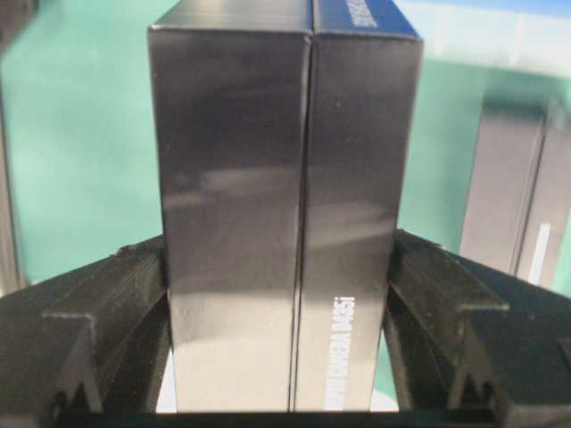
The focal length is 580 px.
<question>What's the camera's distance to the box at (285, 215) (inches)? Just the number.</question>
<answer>4.7</answer>
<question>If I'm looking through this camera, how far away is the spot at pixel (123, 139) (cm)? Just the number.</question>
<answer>50.0</answer>
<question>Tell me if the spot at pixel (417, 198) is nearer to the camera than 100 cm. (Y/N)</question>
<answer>Y.</answer>
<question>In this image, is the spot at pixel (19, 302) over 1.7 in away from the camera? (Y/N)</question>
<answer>Y.</answer>
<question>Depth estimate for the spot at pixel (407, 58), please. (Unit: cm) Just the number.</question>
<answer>10.3</answer>
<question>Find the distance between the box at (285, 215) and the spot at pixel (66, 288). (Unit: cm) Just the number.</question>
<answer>4.5</answer>
